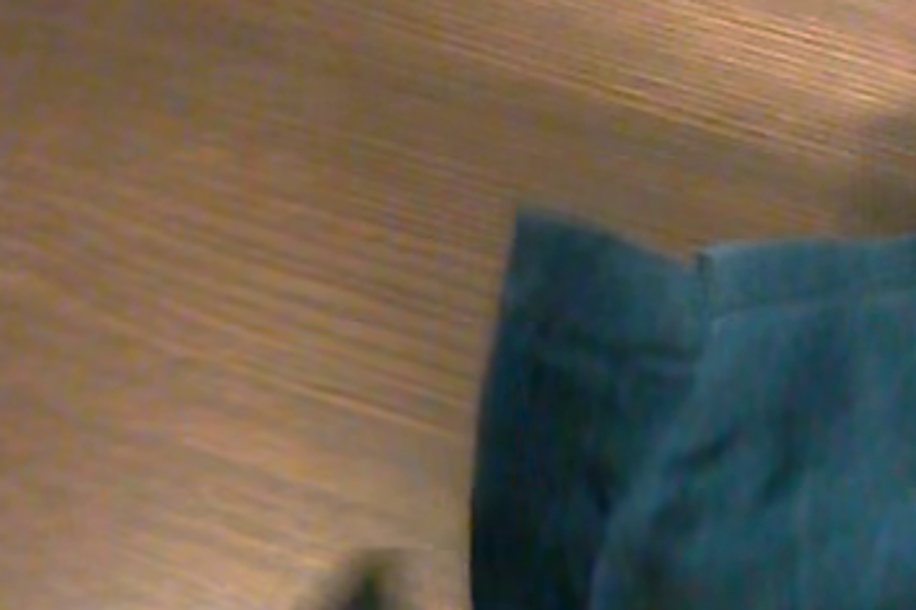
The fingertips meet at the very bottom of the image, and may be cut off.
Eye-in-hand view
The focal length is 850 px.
end effector tip to the navy cloth near x=912, y=499 distance	16.1 centimetres
